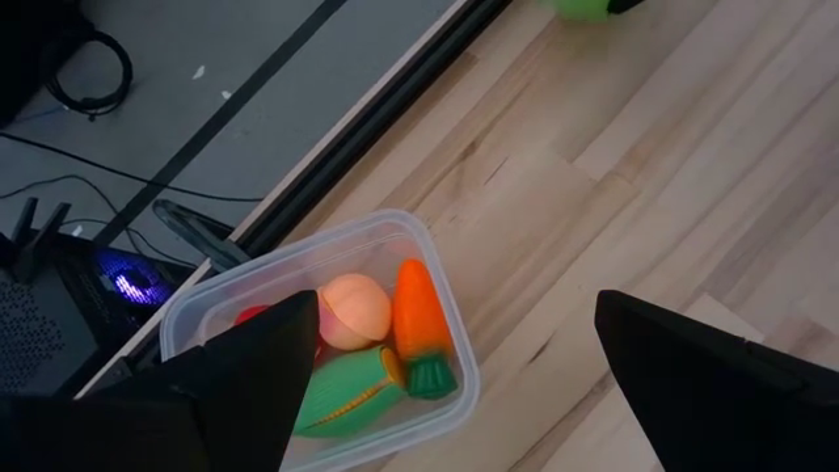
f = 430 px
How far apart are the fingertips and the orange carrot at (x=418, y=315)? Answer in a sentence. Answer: Measured from the fingertips, the orange carrot at (x=418, y=315) is 16.6 centimeters away.
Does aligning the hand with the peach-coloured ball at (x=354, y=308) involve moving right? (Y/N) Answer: N.
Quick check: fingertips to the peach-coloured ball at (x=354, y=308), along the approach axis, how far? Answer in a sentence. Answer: To be level with the peach-coloured ball at (x=354, y=308), the gripper must still advance 14.4 centimeters.
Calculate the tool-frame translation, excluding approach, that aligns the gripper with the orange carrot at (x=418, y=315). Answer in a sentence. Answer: Aligning the claw with the orange carrot at (x=418, y=315) in the tool frame takes 1.3 centimeters to the left and 8.3 centimeters down.
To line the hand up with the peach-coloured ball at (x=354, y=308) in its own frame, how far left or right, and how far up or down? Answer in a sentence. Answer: To center the peach-coloured ball at (x=354, y=308) on the tool axis, the gripper moves 5.4 centimeters to the left and 7.9 centimeters down.
